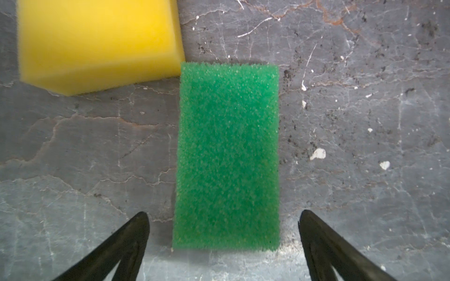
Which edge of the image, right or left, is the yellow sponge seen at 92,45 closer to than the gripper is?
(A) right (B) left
(B) left
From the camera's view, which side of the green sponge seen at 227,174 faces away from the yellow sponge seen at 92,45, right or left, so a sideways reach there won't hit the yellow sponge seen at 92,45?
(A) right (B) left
(A) right
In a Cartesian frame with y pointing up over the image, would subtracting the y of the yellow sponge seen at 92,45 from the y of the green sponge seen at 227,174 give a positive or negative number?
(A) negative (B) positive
(A) negative
